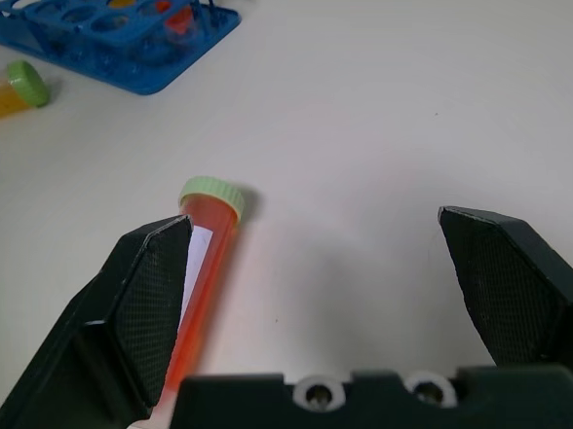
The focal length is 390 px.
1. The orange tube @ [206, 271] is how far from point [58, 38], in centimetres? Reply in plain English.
From point [58, 38] to the orange tube @ [206, 271] it is 26.3 cm.
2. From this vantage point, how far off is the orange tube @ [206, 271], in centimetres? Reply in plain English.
The orange tube @ [206, 271] sits 17.6 cm from the camera.
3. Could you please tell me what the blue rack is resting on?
The blue rack is resting on a white surface.
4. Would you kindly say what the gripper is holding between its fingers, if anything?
The gripper is open and has nothing held between its fingers.
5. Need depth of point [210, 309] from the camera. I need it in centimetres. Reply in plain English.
Point [210, 309] lies at roughly 17.7 cm from the camera.
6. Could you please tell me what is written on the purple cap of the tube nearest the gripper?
The cap is light green, not purple.
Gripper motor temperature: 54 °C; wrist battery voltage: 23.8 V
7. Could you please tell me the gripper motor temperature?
The gripper motor temperature is 54 °C.
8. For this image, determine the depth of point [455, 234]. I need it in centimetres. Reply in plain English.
Point [455, 234] has a depth from the camera of 9.5 cm.
